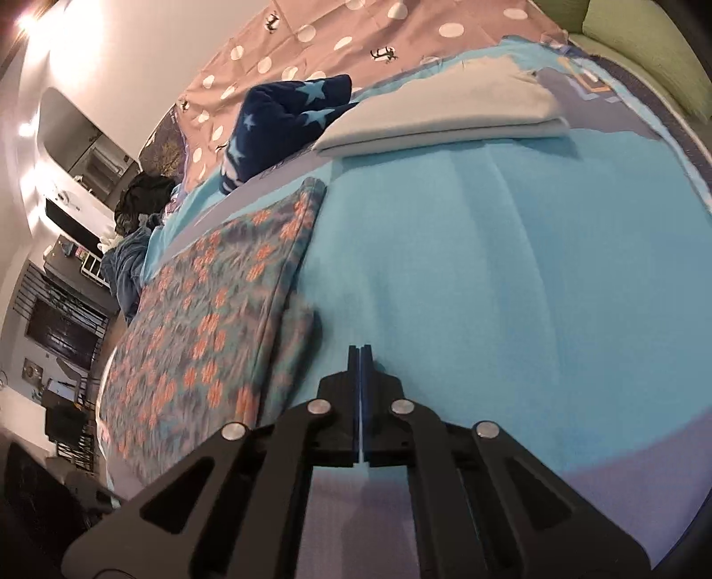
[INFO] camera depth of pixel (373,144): 20.7 centimetres
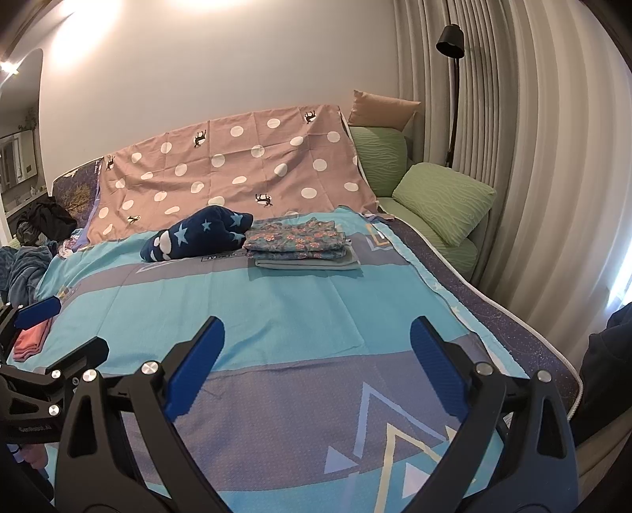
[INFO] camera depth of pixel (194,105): 104.5 centimetres
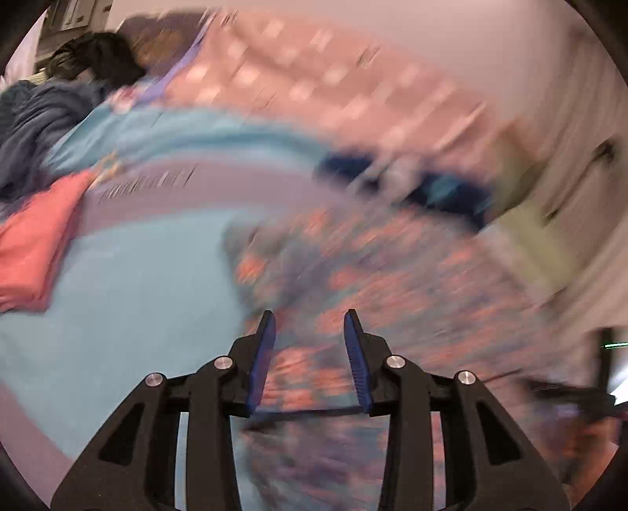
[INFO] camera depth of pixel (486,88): 80.8 centimetres
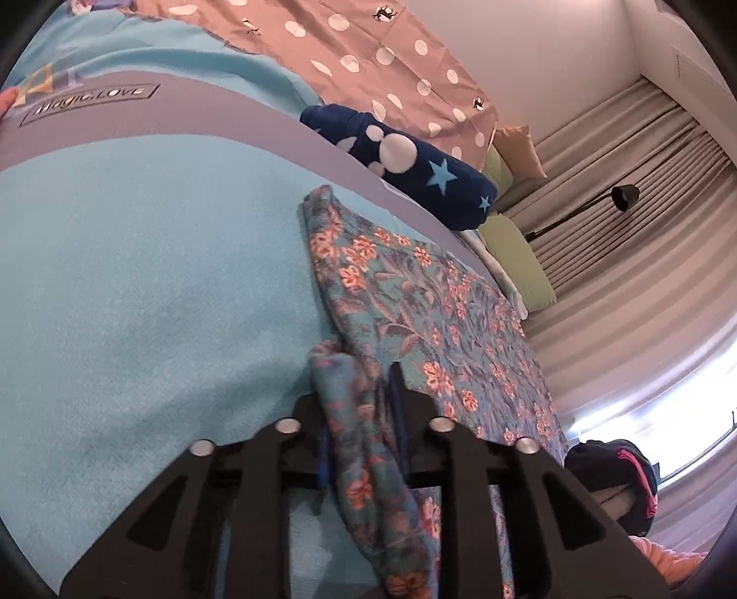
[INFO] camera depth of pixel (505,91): 100.3 centimetres
